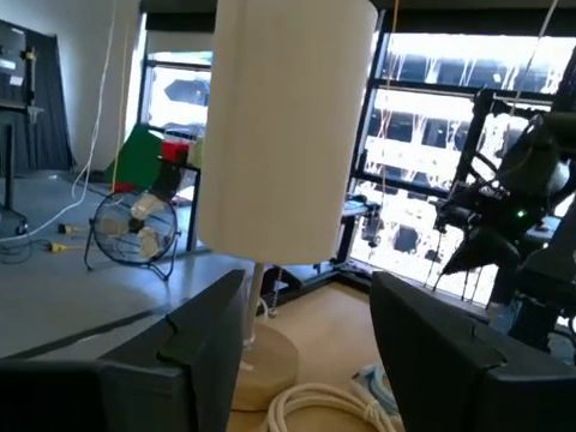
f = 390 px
Question: What is the true 3D distance from pixel (406, 52) to pixel (64, 53)? I need it in cm. No need to be exact. Write numbers in words.
Answer: Three hundred fifty-seven centimetres.

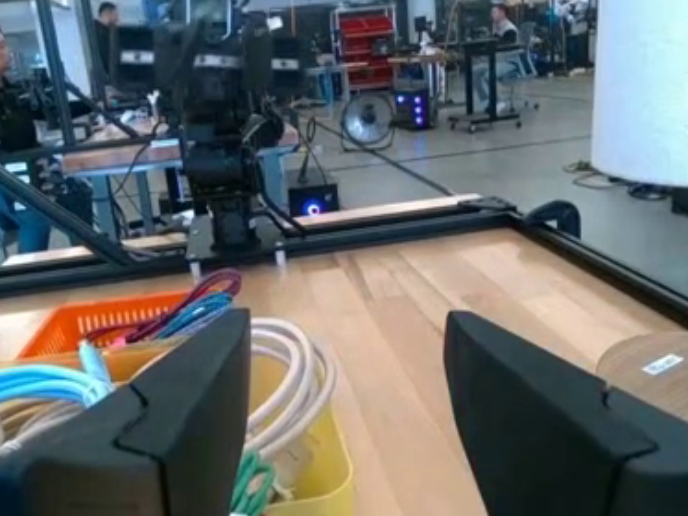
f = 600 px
Question: What is the true 3D distance from pixel (605, 398) to pixel (270, 260)? I need it in cm. No need to be exact. Write numbers in words.
Answer: Seventy centimetres.

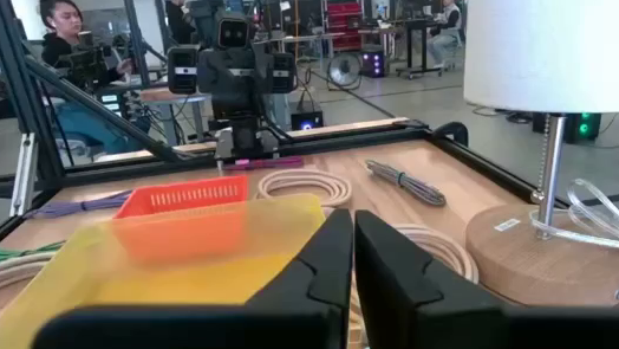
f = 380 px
Question: What is the true 3D distance from pixel (525, 63) to pixel (351, 173)? I need it in cm. No need to be exact. Write numbers in words.
Answer: Forty-one centimetres.

